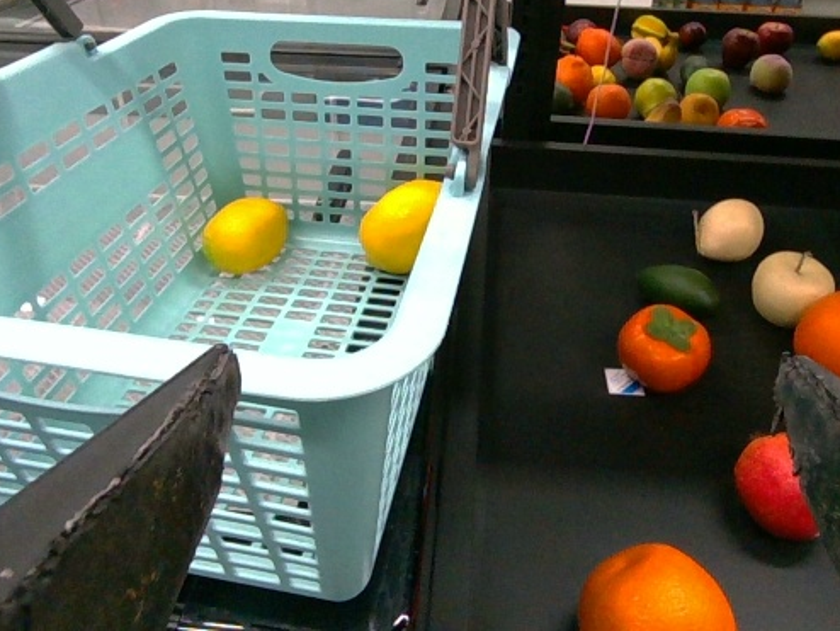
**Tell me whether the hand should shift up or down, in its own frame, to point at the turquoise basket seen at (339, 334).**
Down

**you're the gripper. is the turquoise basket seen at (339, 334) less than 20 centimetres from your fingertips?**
No

